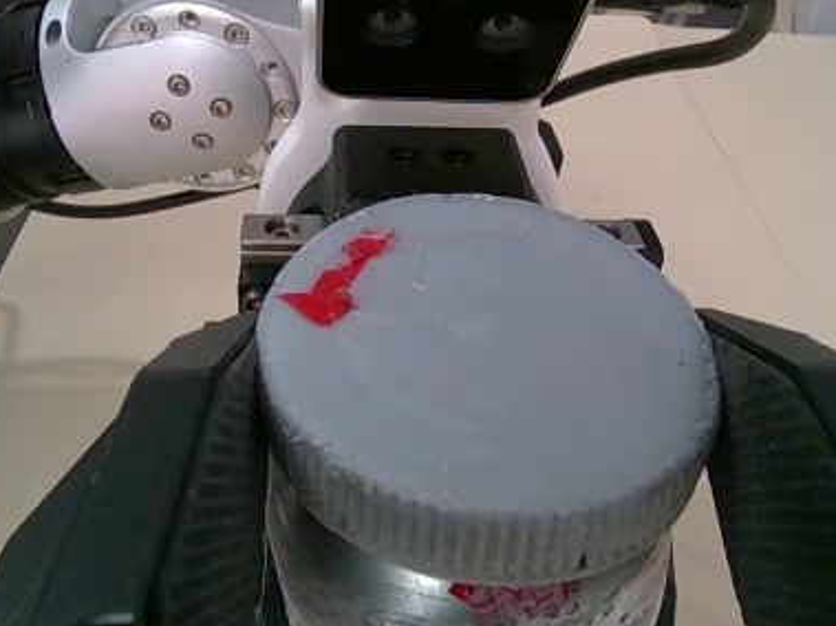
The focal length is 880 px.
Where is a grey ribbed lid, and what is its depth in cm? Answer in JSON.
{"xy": [490, 391], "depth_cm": 8.4}
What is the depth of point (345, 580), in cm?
8.7
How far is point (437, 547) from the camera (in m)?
0.076
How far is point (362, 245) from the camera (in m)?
0.101
